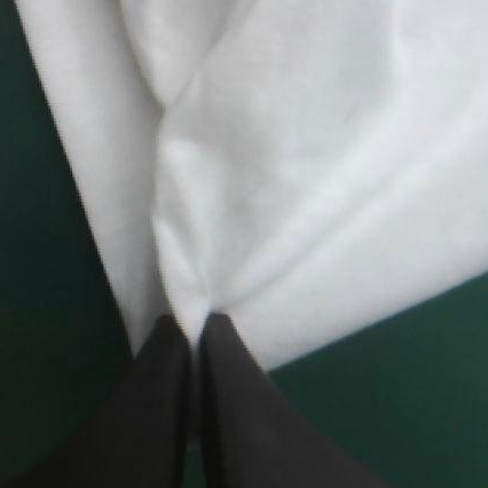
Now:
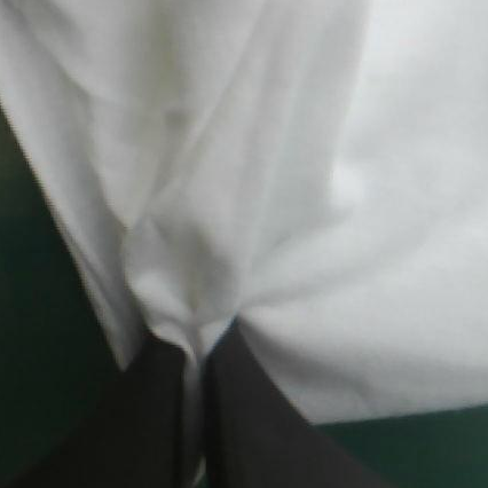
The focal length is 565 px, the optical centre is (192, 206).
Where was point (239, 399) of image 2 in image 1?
on the gripper
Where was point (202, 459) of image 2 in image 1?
on the gripper
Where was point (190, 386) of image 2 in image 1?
on the gripper
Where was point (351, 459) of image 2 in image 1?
on the gripper
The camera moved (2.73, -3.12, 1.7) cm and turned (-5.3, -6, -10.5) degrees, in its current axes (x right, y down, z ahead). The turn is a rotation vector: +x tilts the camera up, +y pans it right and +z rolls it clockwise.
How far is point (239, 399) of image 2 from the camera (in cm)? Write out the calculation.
Match in image 1: it moves with the camera, so can't triangulate
Estimated depth ≈ 8.4 cm
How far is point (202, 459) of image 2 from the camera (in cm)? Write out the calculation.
Match in image 1: it moves with the camera, so can't triangulate
Estimated depth ≈ 11.2 cm
